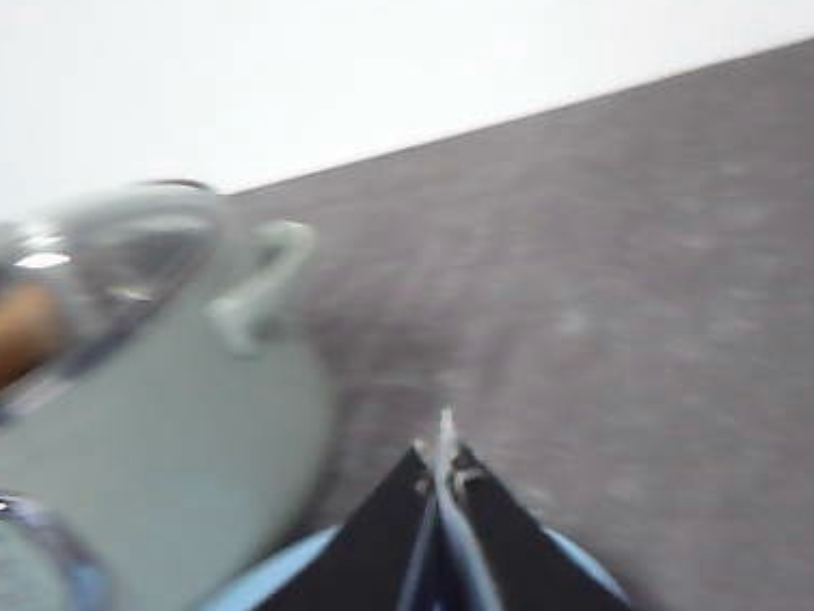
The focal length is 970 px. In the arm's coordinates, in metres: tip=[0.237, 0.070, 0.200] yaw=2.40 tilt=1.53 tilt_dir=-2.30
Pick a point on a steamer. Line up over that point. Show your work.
Steamer: pixel (37, 456)
Going straight down, the gripper lands: below the image
Error right in the image ≈ -0.171 m
Error up in the image ≈ 0.178 m
Image right, in the arm's axes = (cos(yaw), sin(yaw)) = (cos(2.40), sin(2.40)) = (-0.737, 0.675)
Image up, in the arm's axes = (-sin(yaw), cos(yaw)) = (-0.675, -0.737)
Move = error right × image right + error up × image up = -0.171 × (-0.737, 0.675) + 0.178 × (-0.675, -0.737) = (0.006, -0.247) m
Goal = tip + move = (0.237, 0.070) + (0.006, -0.247) = (0.243, -0.177) m
Length of the move = √(0.006² + (-0.247)²) = 0.247 m
Lined up before moving (within 0.02 m)? 0.247 ≥ 0.02, so no
